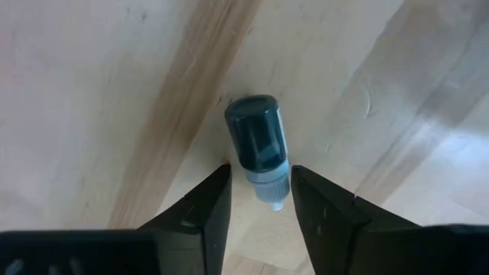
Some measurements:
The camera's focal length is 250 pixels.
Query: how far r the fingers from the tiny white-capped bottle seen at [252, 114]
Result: The gap is 0.034 m.
